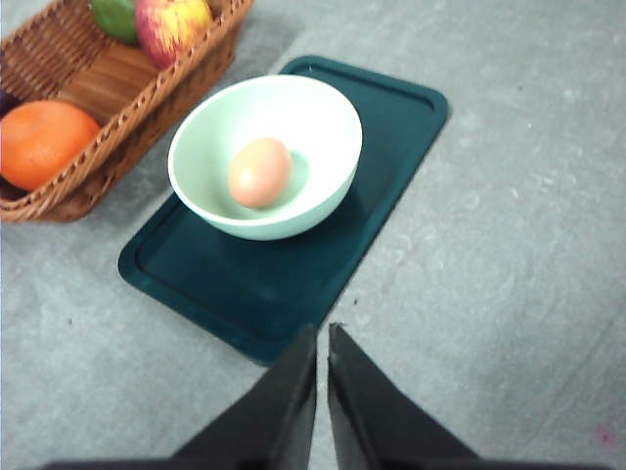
| the spot at (98, 166) distance from viewpoint (m) | 0.325 |
| the small smooth reddish-brown egg @ (259, 172) depth value (m) | 0.320 |
| the spot at (516, 129) distance from viewpoint (m) | 0.360 |
| camera-nearest of the spot at (79, 246) and the spot at (85, 444) | spot at (85, 444) |
| the spot at (295, 333) depth from viewpoint (m) | 0.292 |
